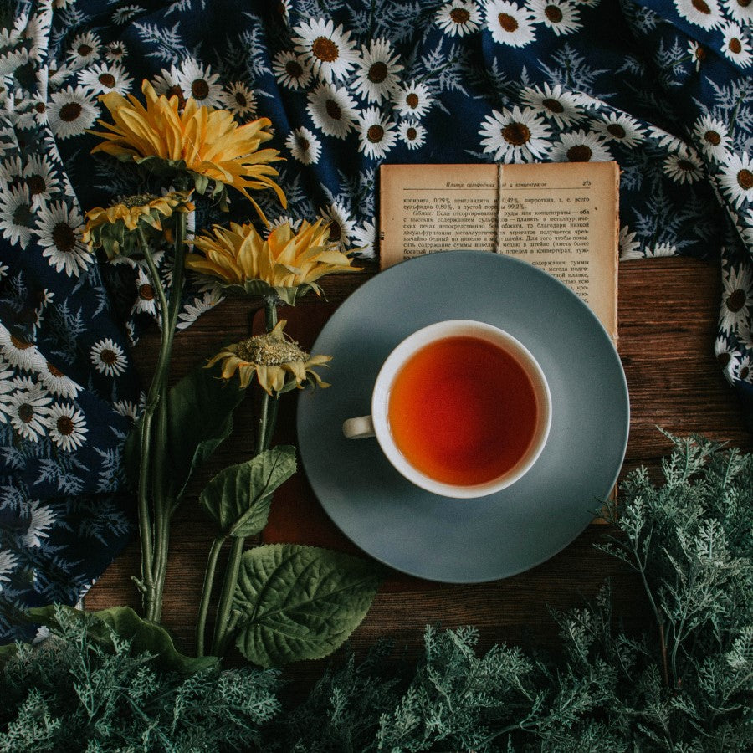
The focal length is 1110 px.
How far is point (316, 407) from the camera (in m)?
0.579
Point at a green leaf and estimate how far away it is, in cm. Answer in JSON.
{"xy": [130, 633], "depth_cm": 56.7}
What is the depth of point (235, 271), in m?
0.555
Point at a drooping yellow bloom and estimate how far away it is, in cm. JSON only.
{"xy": [190, 142], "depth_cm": 55.8}
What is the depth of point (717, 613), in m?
0.542
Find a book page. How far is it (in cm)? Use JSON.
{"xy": [510, 219], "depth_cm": 61.2}
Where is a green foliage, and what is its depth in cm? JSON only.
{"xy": [299, 601], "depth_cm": 58.2}
